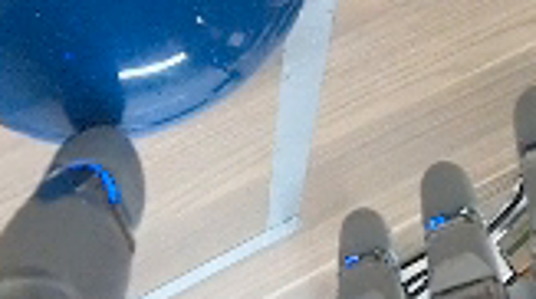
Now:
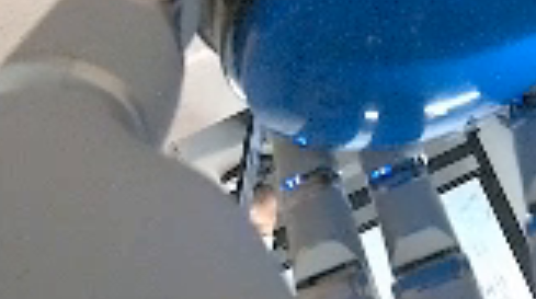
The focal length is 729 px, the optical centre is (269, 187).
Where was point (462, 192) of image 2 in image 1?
out of view
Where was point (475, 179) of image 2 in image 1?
out of view
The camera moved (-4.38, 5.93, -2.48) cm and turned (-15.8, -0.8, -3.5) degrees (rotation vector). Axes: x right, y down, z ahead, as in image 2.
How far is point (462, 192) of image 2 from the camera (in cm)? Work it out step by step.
Match in image 1: out of view, so can't triangulate
Depth by eye ≈ 217.2 cm
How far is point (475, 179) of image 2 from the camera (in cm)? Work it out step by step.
Match in image 1: out of view, so can't triangulate
Depth by eye ≈ 217.6 cm
